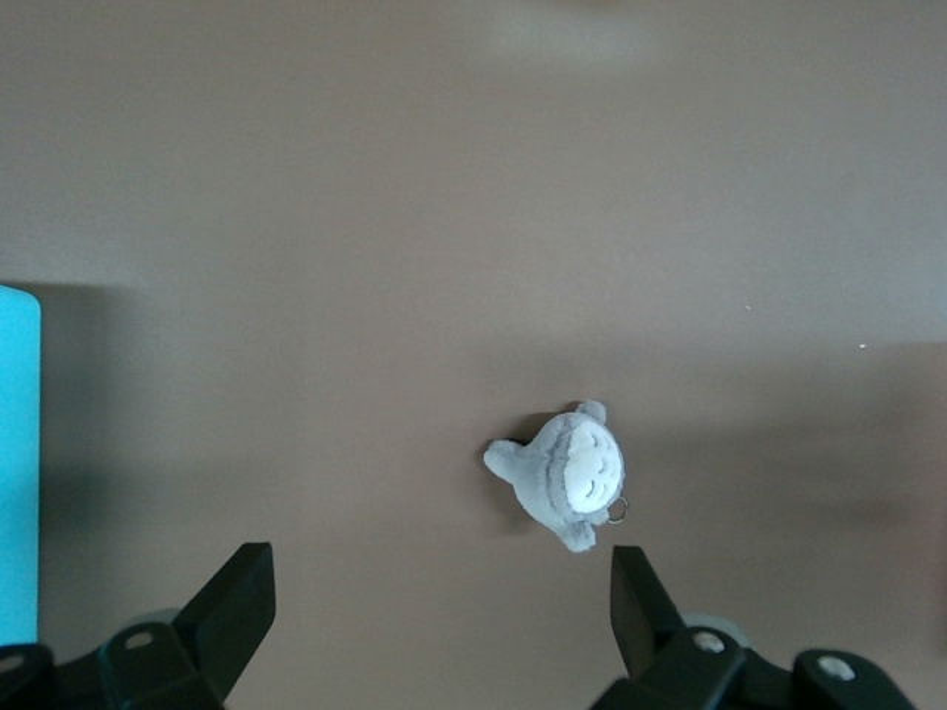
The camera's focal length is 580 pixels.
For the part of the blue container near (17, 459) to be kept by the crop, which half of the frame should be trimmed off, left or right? Right.
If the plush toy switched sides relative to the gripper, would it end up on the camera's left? Yes.
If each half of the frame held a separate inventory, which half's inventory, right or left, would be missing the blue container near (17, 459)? Right.
